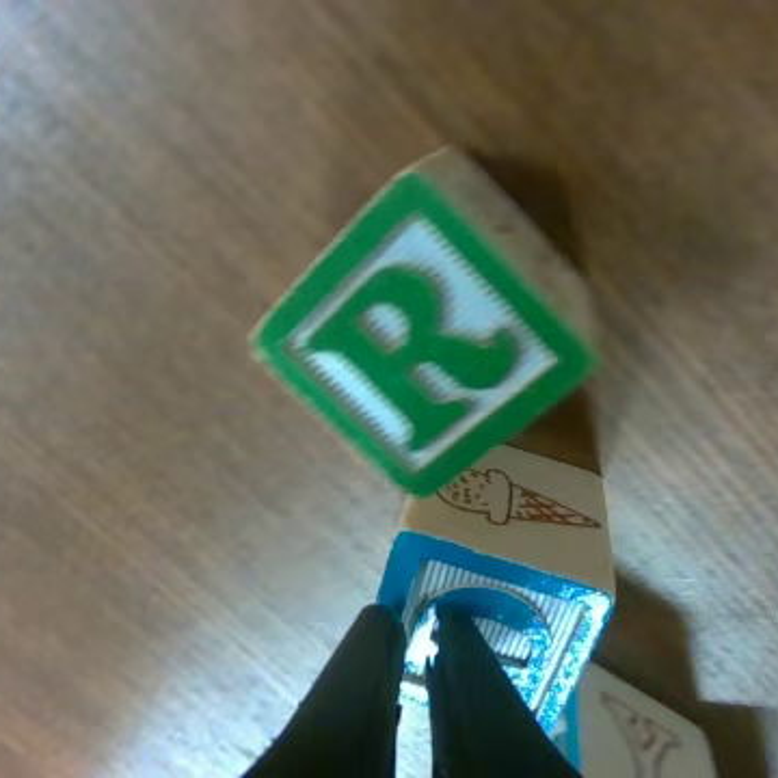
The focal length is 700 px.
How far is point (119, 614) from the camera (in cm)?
15.0
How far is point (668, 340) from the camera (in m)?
0.11
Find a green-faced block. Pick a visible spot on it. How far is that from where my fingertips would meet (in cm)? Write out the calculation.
Where the fingertips would meet: pixel (411, 644), depth ≈ 9.5 cm
Green-faced block: pixel (426, 336), depth ≈ 7.9 cm
Forward = object depth - fingertip depth = 7.9 - 9.5 = -1.6 cm
Right of the fingertips ≈ 0.2 cm
Down from the fingertips ≈ -4.1 cm
Total distance = √(forward² + right² + down²) = √((-1.6)² + 0.2² + (-4.1)²) = 4.4 cm
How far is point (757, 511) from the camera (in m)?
0.11
